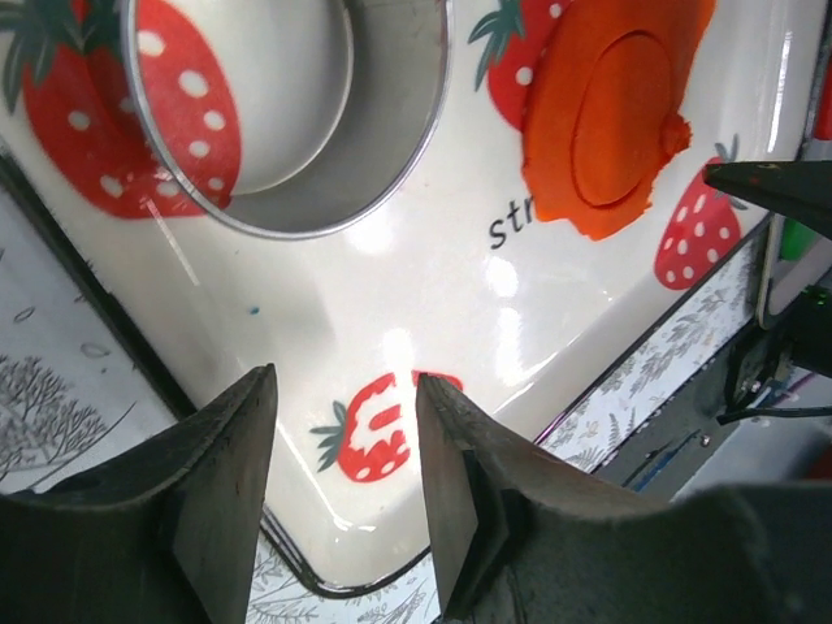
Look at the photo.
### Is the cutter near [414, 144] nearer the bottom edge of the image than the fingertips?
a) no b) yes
a

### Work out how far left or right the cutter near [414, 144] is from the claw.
right by 0.6 inches

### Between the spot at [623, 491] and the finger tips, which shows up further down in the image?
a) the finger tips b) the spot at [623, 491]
b

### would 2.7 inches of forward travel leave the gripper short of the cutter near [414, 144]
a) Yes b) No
b

